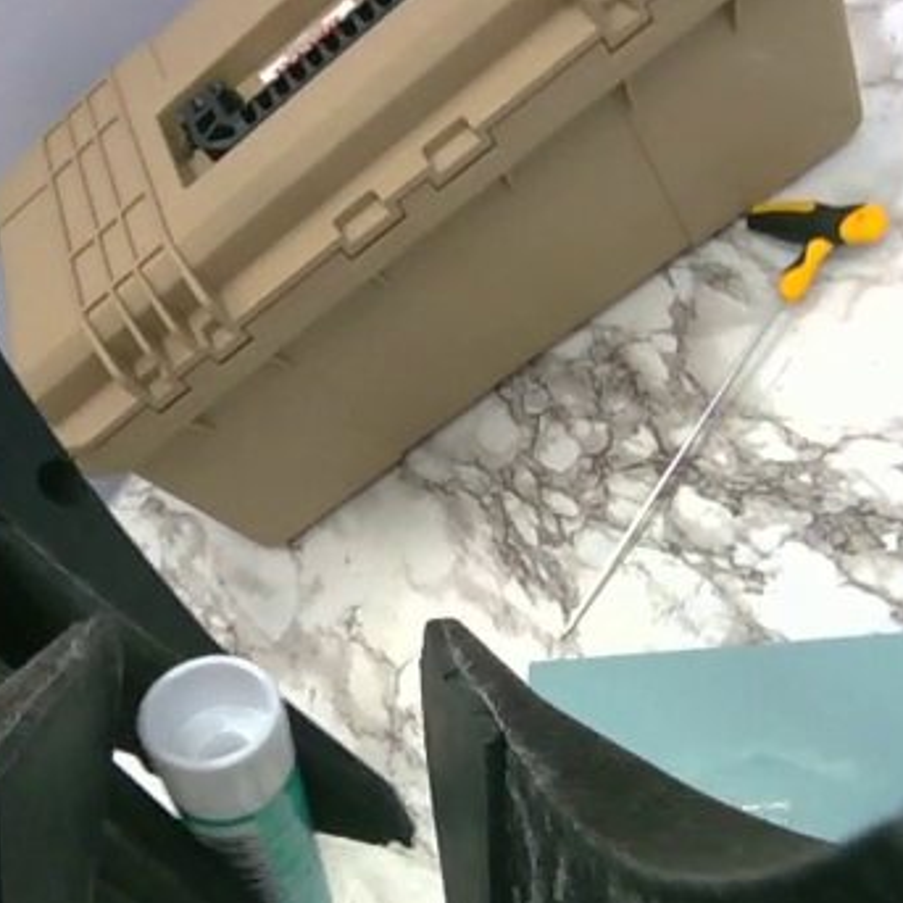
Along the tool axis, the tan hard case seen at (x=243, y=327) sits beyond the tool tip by 293 millimeters.
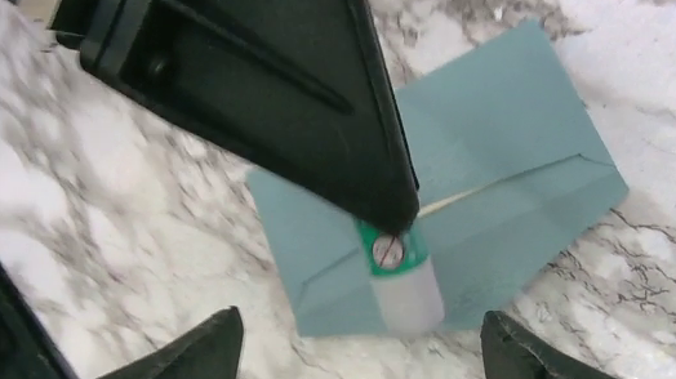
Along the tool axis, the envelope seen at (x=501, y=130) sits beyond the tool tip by 183 millimeters.
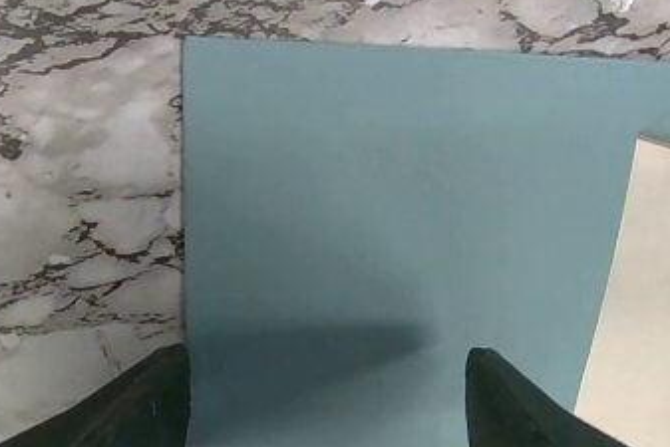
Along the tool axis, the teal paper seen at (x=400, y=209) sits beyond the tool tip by 29 millimeters.
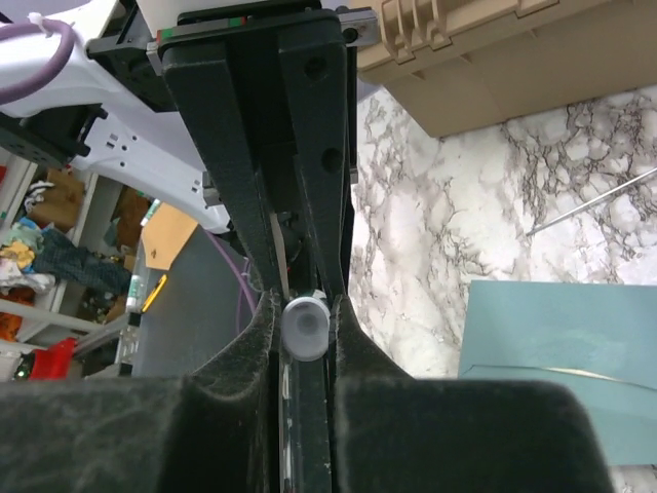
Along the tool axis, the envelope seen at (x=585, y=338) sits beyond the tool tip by 93 millimeters.
